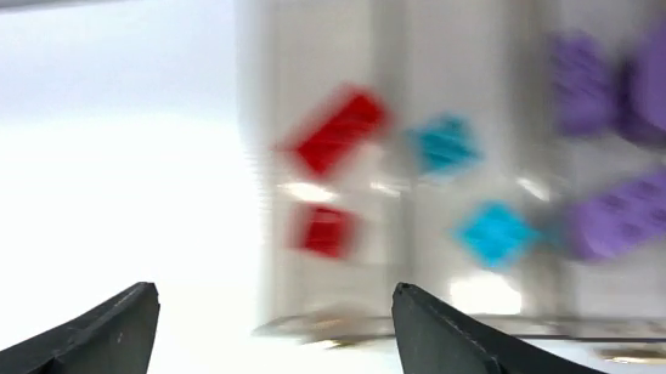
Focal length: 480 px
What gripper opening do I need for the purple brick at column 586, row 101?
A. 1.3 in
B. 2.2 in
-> A.
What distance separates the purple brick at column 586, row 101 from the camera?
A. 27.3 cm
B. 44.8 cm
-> A.
